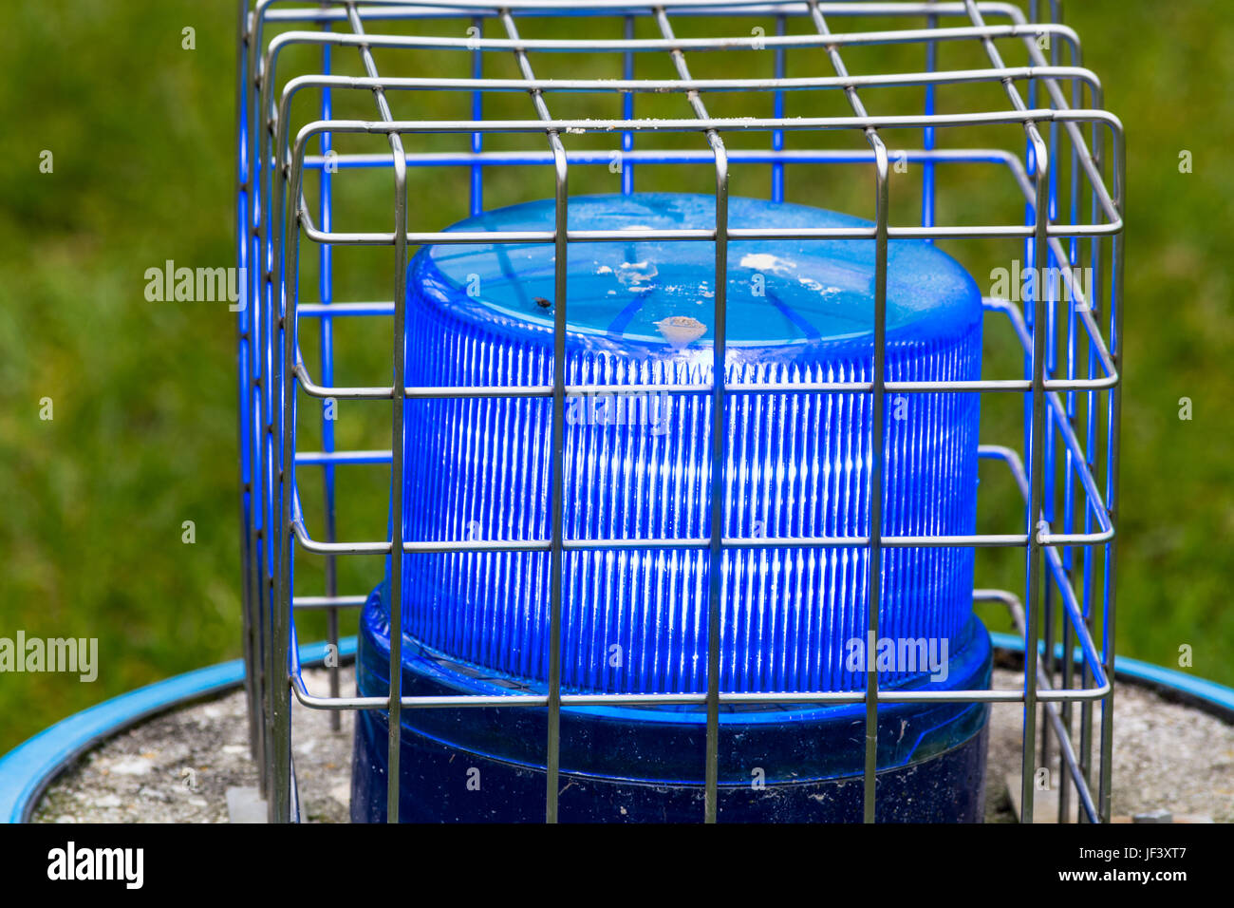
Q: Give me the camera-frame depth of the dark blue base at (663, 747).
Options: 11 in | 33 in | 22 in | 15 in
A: 33 in
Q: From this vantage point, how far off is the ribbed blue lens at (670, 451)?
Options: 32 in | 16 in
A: 32 in
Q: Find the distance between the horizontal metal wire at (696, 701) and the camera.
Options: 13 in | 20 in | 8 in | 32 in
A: 32 in
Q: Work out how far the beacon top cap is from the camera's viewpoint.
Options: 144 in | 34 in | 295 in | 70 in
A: 34 in
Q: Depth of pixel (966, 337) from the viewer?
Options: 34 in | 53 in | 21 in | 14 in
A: 34 in
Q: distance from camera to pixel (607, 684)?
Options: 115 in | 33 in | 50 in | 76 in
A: 33 in
